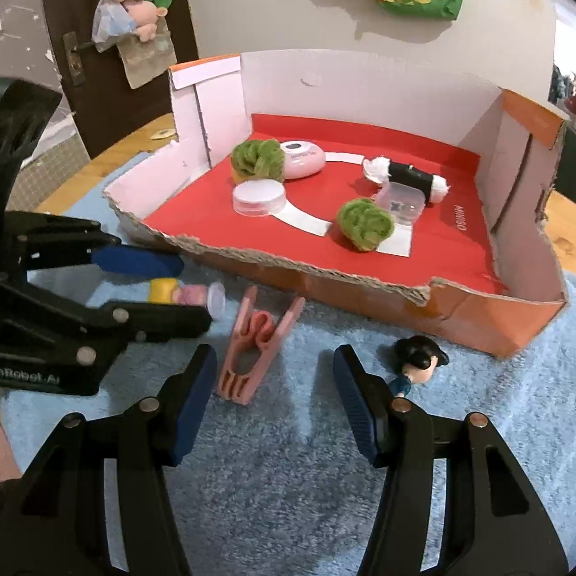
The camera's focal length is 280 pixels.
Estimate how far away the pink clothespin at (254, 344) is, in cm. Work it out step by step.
Actual span ≈ 2.4 cm
Edge pixels: (231, 335), (277, 353)
Apparent span = √((277 - 231)² + (353 - 335)²) = 49 px
Depth = focal length · actual span / apparent span = 280 · 2.4 / 49 = 13.7 cm
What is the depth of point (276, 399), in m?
0.116
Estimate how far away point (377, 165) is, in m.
0.182
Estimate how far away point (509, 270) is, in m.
0.126
